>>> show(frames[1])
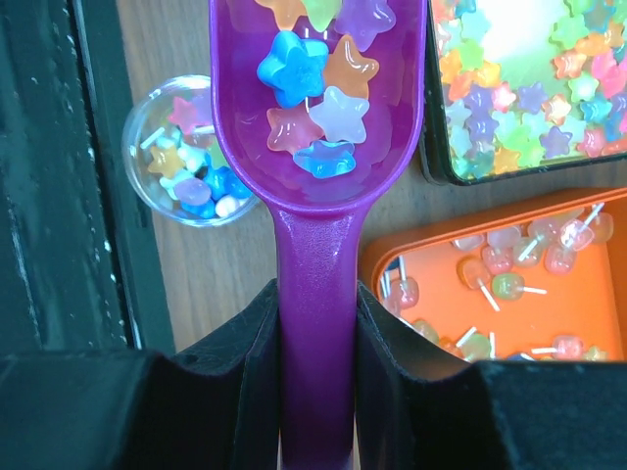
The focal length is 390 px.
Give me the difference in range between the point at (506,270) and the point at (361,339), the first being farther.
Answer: 187 mm behind.
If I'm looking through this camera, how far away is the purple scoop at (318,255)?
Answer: That's 103 mm.
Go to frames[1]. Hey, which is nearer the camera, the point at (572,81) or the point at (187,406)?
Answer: Closer: the point at (187,406)
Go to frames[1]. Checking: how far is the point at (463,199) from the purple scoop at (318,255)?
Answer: It comes to 209 mm.
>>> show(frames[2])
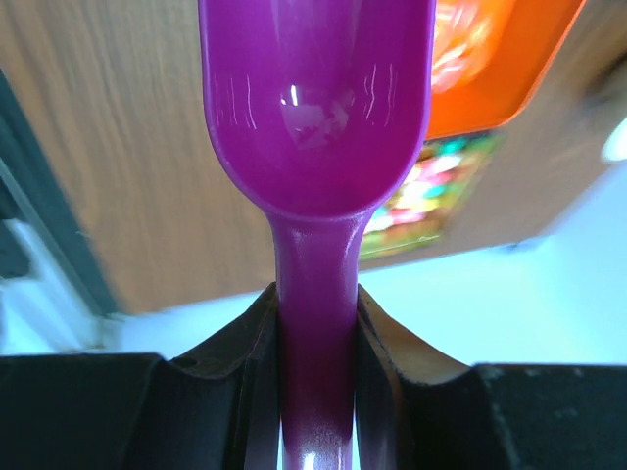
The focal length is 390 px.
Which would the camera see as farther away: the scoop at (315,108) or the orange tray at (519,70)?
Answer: That's the orange tray.
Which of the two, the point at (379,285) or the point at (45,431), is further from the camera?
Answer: The point at (379,285), I'd say.
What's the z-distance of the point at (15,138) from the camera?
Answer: I'd say 266 mm.
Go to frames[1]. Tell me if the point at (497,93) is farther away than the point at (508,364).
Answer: Yep
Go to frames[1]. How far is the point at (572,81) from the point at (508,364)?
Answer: I'd say 300 mm.
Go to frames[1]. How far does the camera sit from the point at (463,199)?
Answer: 281 mm, roughly.
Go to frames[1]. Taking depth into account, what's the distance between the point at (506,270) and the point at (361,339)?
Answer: Looks like 225 mm.
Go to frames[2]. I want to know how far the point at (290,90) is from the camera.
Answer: I'd estimate 105 mm.
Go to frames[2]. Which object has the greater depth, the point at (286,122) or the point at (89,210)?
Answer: That's the point at (89,210).
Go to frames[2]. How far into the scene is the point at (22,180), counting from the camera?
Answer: That's 285 mm.
